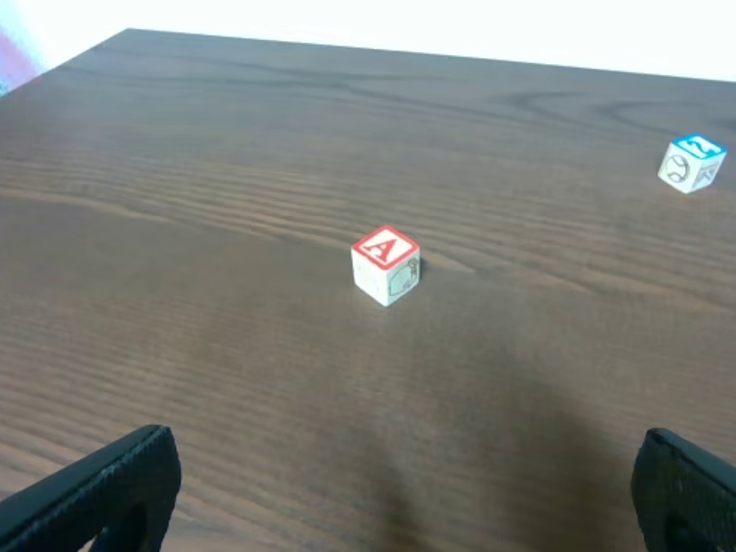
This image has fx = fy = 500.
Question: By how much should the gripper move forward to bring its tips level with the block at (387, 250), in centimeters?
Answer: ~19.5 centimeters

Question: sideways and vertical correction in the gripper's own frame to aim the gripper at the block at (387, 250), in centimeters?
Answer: left 0.9 centimeters / down 4.1 centimeters

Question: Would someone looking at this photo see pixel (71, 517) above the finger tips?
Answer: no

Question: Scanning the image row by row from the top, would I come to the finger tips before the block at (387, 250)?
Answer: no

